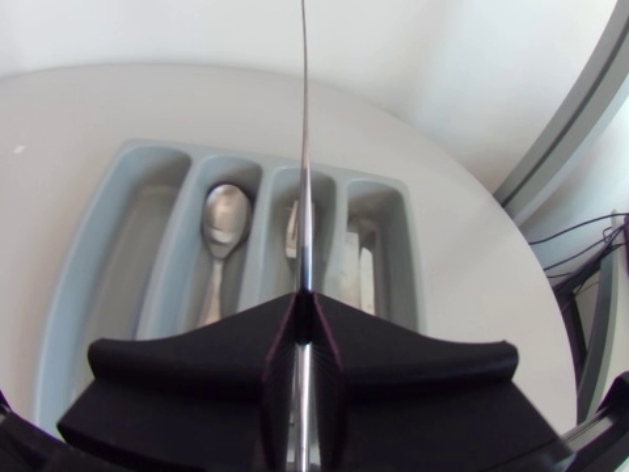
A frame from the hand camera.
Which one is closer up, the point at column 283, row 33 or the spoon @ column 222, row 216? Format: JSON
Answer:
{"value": "spoon @ column 222, row 216"}
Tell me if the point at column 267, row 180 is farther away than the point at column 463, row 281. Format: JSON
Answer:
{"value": false}
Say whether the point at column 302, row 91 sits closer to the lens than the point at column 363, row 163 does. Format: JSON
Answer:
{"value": false}
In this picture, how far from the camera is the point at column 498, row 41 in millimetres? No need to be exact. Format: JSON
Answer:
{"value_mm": 377}
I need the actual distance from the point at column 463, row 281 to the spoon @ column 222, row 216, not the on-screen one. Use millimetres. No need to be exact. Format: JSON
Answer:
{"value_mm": 262}
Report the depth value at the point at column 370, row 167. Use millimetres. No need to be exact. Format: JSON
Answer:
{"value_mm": 374}
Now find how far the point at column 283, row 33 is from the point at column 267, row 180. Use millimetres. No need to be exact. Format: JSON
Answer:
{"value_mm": 341}
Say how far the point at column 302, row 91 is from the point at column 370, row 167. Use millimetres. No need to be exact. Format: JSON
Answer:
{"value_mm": 193}
